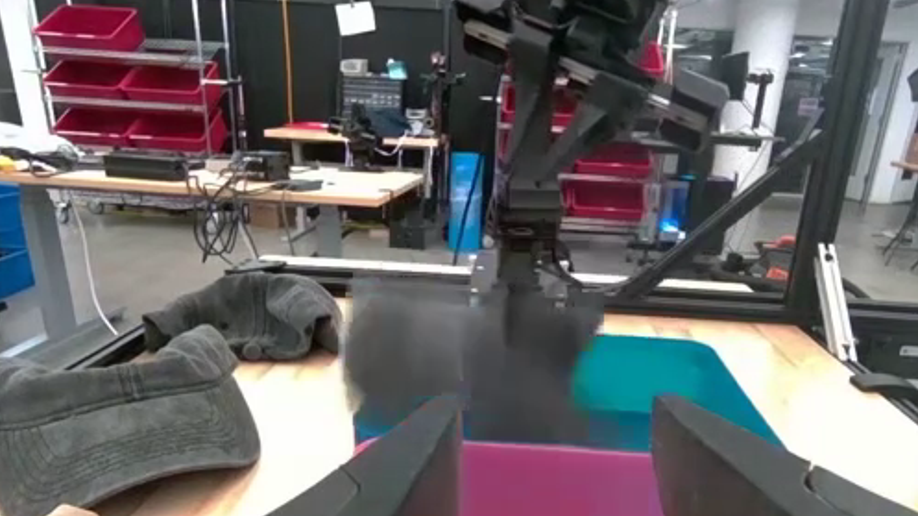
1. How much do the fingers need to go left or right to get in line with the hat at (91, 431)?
left 272 mm
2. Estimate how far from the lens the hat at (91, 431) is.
373 mm
